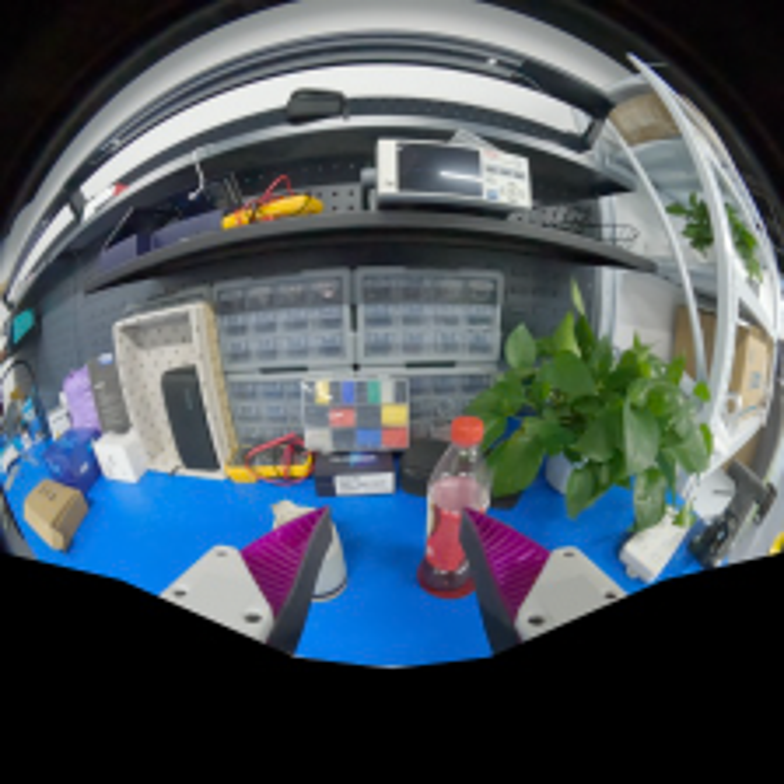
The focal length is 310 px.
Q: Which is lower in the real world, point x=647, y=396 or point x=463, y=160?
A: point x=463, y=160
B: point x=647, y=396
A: B
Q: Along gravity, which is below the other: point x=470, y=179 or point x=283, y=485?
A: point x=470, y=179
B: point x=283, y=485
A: B
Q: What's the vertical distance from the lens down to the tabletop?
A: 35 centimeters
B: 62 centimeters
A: A
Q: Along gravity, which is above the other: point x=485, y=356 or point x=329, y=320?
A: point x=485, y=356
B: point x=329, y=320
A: B
